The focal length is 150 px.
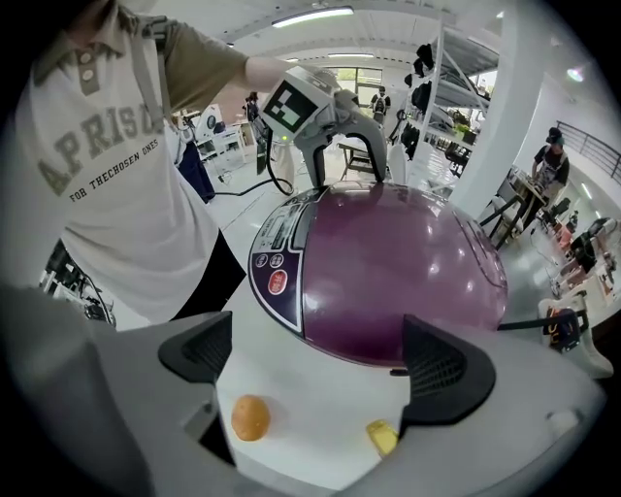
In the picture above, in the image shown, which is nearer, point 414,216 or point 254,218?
point 414,216

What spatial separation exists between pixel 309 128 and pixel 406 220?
17.4 centimetres

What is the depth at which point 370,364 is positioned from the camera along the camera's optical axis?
90 millimetres

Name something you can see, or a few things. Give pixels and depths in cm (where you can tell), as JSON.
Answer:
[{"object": "orange ball", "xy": [250, 416]}, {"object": "cooker", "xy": [388, 272], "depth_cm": 11.5}]

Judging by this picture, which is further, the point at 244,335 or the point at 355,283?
the point at 244,335

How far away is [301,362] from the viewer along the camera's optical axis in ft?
0.80

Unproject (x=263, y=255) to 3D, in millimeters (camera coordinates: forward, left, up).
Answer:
(159, 58, -13)

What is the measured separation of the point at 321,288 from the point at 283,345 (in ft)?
0.79

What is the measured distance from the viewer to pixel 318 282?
0.12 meters

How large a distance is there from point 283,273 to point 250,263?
0.05 meters

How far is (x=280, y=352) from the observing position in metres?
0.26

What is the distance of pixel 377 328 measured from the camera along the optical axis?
9.4cm

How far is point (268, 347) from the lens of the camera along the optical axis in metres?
0.26

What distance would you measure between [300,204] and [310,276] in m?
0.12

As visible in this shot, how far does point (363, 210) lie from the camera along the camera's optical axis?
0.522 ft

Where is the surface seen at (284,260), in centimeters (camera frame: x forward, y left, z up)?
(14.3, 3.0, -1.6)

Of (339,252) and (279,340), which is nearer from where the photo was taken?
(339,252)

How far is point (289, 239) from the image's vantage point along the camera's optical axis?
0.524 feet
